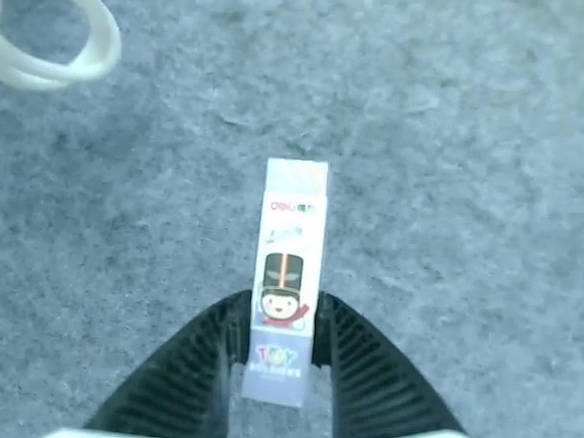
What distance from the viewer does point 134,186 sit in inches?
7.50

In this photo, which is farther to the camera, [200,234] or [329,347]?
[200,234]

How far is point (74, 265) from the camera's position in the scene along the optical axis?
0.643 feet

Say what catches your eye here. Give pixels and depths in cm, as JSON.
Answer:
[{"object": "small stationery packet", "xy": [293, 251], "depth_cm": 12.0}]

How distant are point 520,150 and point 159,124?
14.1 centimetres

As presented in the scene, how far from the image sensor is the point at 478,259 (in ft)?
0.552

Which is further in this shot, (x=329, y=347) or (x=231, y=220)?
(x=231, y=220)

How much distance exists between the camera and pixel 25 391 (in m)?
0.202

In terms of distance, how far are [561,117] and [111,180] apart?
0.177 m

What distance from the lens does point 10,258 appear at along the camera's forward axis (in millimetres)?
201

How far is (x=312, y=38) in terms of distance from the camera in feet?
0.578

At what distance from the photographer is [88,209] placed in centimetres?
19.4

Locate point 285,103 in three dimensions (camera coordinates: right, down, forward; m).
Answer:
(-0.002, -0.045, 0.179)

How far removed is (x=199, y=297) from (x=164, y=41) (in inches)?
4.14

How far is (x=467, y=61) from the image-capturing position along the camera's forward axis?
0.167 meters

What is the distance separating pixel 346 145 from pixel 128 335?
4.72 inches

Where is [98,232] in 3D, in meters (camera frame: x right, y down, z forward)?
(-0.082, 0.006, 0.194)

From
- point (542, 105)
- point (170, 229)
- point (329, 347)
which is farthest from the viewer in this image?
point (170, 229)
